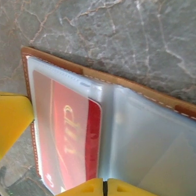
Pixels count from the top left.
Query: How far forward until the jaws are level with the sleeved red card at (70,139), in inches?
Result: 0.7in in the pointing direction.
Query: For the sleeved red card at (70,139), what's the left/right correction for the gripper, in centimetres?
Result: Probably 1.9cm to the left.
